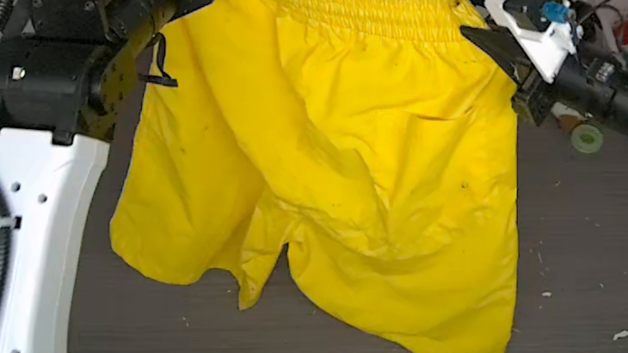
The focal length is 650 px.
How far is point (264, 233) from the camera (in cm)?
80.9
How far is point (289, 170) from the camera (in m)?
0.746
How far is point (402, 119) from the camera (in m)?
0.670
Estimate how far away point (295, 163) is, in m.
0.746
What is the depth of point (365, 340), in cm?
86.1
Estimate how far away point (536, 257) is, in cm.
96.5
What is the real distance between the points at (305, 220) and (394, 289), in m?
0.155
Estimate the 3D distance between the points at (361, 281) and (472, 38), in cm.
36.5
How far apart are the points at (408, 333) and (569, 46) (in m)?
0.472
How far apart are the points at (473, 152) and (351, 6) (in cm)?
19.6
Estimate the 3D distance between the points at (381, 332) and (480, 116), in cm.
36.7
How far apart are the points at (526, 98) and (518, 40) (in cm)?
5.1
